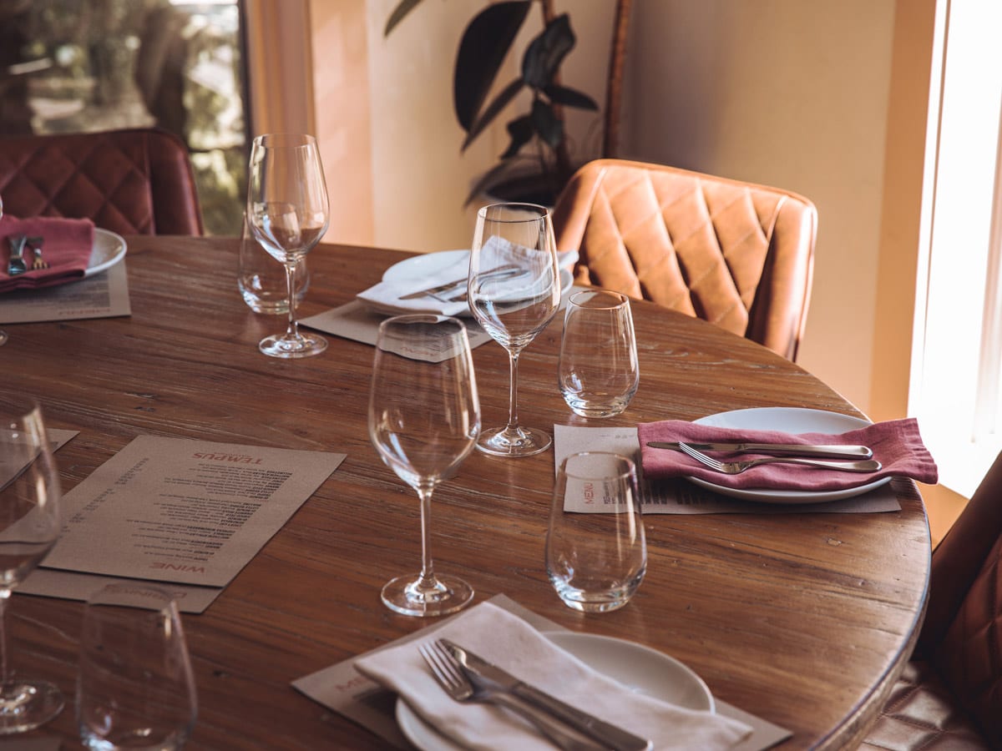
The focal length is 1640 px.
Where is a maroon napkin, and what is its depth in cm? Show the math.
Location: (787, 477)
Endpoints: (640, 454), (935, 462)
Span in the image = √((935 − 640)² + (462 − 454)²) = 295 px
Actual span ≈ 24.0 cm
Distance = focal length × actual span ÷ span in the image = 1640 × 24.0 ÷ 295 = 133.4 cm
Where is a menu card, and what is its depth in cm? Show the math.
Location: (697, 494)
Endpoints: (556, 455), (898, 509)
Span in the image = √((898 − 556)² + (509 − 455)²) = 346 px
Actual span ≈ 28.0 cm
Distance = focal length × actual span ÷ span in the image = 1640 × 28.0 ÷ 346 = 132.7 cm
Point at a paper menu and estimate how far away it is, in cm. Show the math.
Location: (184, 507)
Endpoints: (42, 561), (342, 460)
Span in the image = √((342 − 42)² + (561 − 460)²) = 317 px
Actual span ≈ 25.4 cm
Distance = focal length × actual span ÷ span in the image = 1640 × 25.4 ÷ 317 = 131.4 cm
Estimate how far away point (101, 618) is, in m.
0.981
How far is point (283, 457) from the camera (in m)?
1.396
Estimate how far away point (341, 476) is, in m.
1.364
